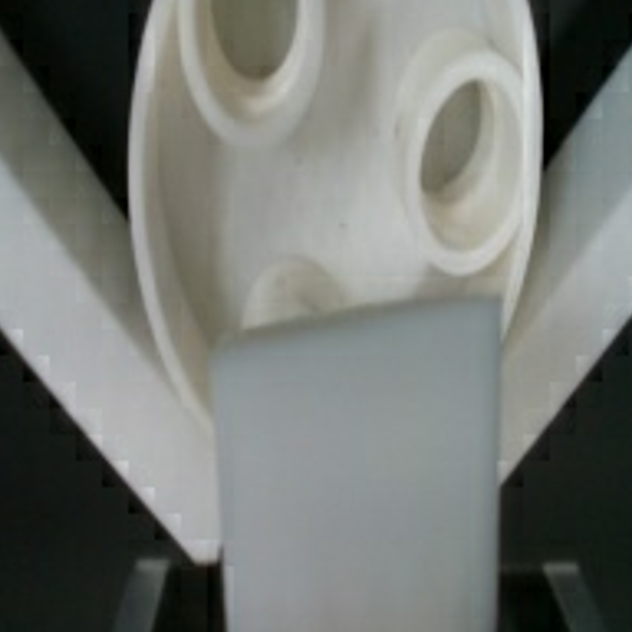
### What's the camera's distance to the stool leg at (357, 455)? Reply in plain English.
About 0.069 meters.

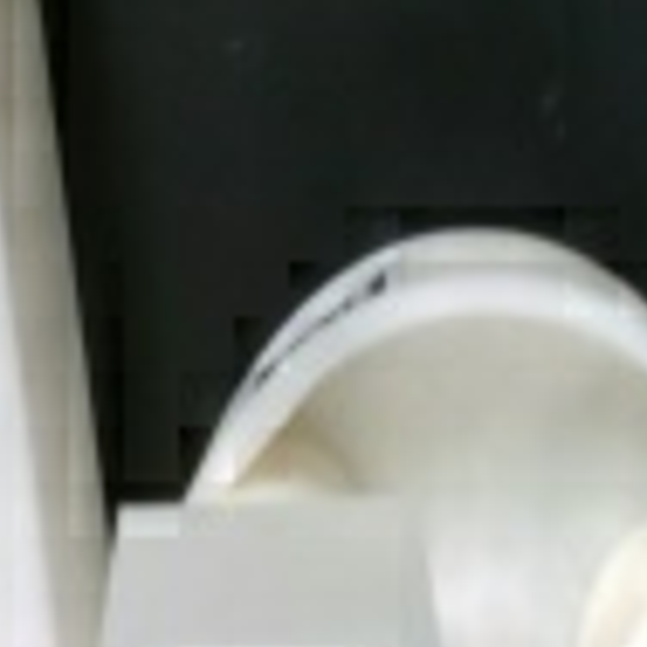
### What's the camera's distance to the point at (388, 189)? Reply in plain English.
About 0.168 meters.

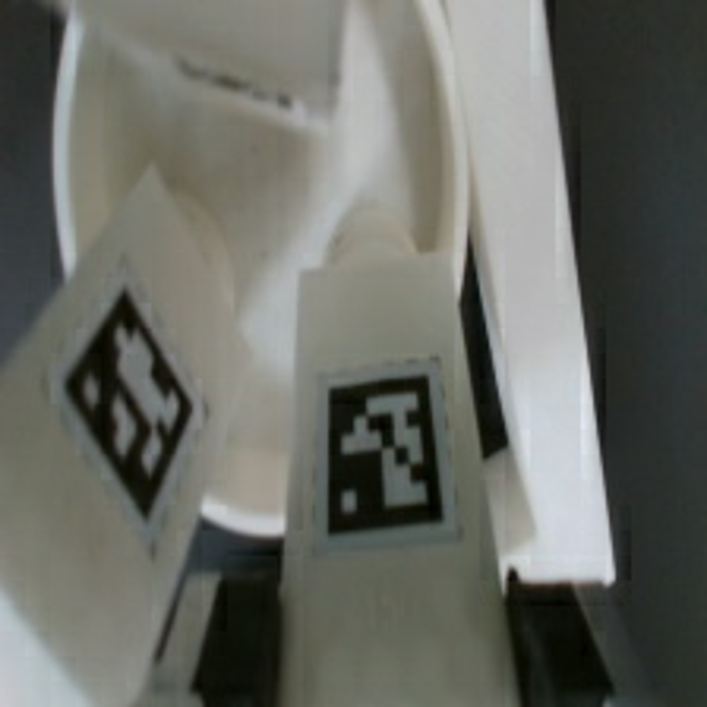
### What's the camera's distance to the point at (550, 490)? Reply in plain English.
About 0.142 meters.

